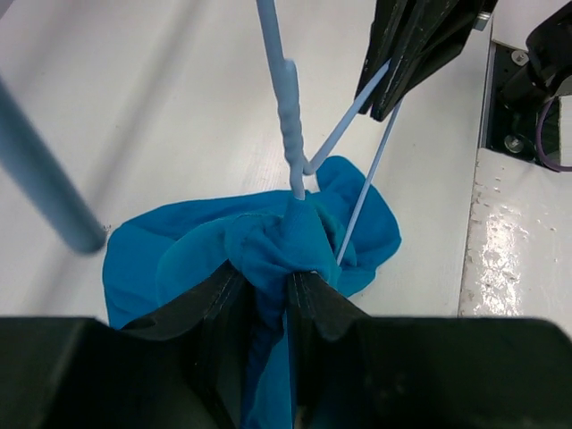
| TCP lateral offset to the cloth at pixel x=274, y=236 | right: 0.3 centimetres |
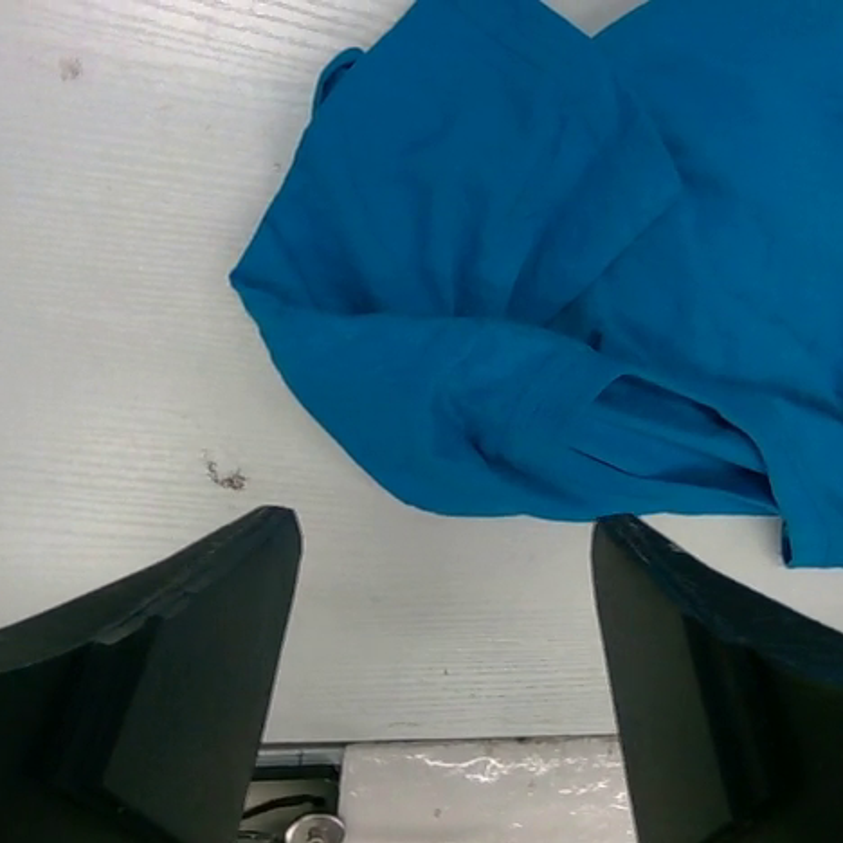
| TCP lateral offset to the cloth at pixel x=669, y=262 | right: 8.5 centimetres |
